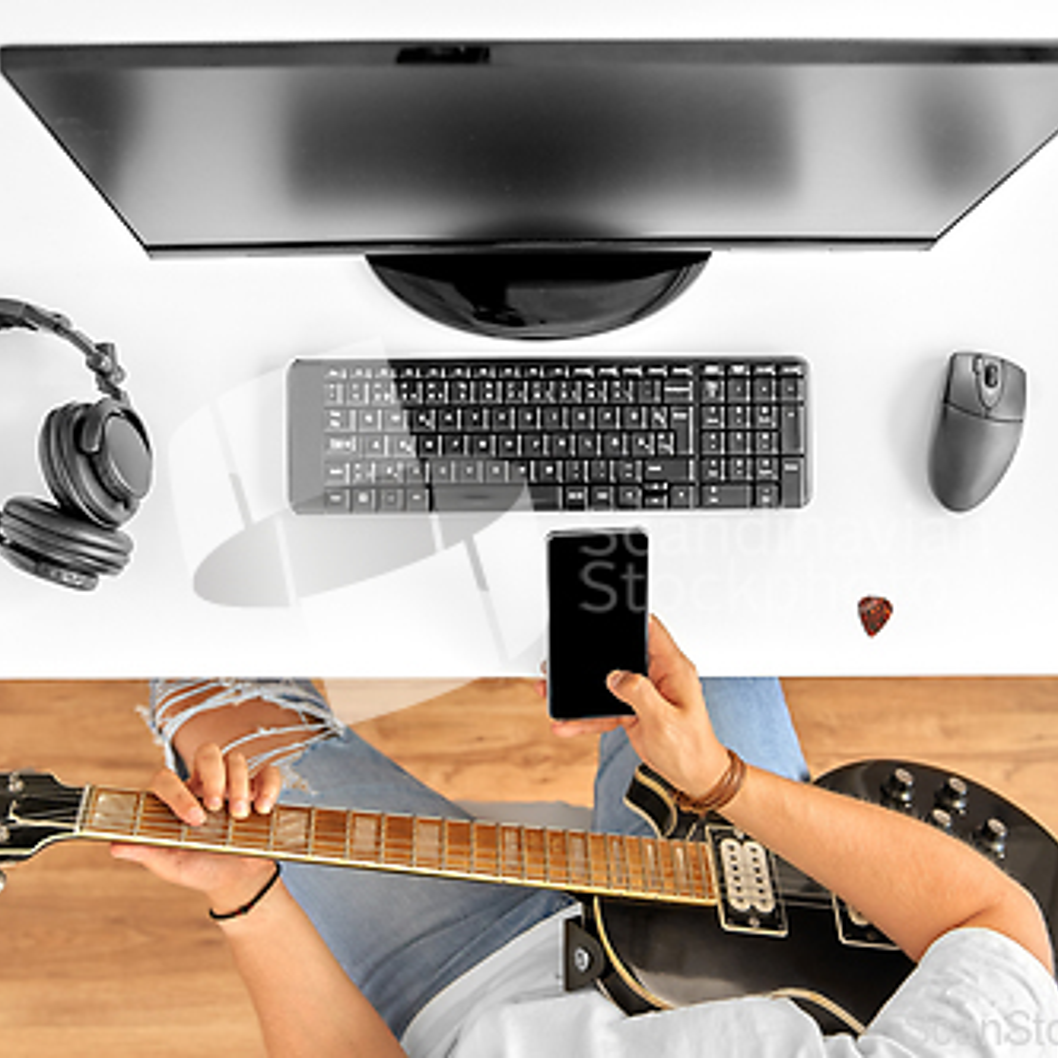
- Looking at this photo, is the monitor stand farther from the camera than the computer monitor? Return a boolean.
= True
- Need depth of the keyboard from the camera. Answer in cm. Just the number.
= 79.9
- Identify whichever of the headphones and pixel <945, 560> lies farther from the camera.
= pixel <945, 560>
